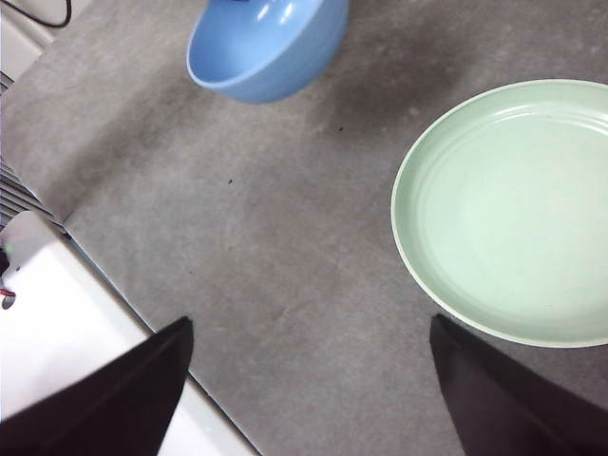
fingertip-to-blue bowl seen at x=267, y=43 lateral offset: 4 cm left
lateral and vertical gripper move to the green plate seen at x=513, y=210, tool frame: 15 cm right, 3 cm down
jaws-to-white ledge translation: 23 cm left, 19 cm down, 24 cm forward
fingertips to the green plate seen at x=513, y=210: 25 cm
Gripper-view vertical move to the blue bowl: up
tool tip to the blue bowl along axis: 30 cm
